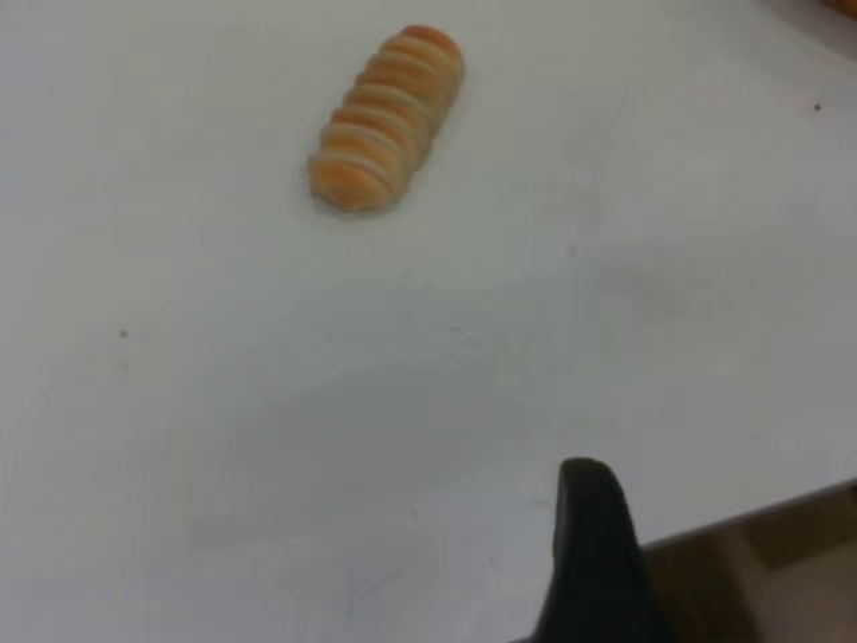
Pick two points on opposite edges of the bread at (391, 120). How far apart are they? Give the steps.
True span ≈ 6.2 cm
Opposite edges: (347, 95), (430, 143)
Span in pixels = sqrt((430 - 347)^2 + (143 - 95)^2) = 96 px
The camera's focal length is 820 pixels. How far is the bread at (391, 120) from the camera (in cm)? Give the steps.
Distance = focal length * true span / span in pixels = 820 * 6.2 / 96 = 53.0 cm
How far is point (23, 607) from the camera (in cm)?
41.0
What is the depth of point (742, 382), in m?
0.464
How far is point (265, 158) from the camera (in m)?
0.544
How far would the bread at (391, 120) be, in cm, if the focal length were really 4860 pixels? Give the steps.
Distance = focal length * true span / span in pixels = 4860 * 6.2 / 96 = 313.9 cm
